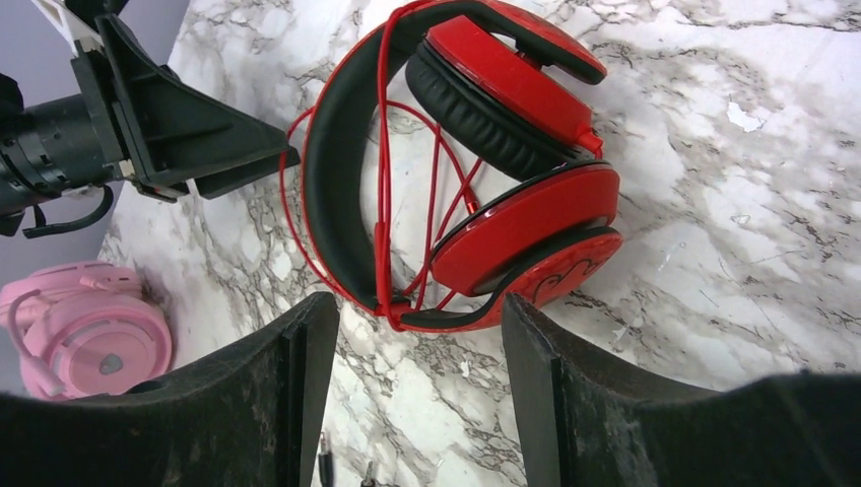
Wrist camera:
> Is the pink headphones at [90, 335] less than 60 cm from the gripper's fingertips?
yes
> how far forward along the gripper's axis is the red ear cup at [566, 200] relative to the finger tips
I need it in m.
0.029 m or so.
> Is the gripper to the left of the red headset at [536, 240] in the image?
yes
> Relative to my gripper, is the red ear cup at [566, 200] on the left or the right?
Right!
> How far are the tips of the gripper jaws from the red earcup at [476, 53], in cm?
roughly 9.5 cm
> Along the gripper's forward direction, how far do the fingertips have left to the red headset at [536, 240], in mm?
20 mm forward.
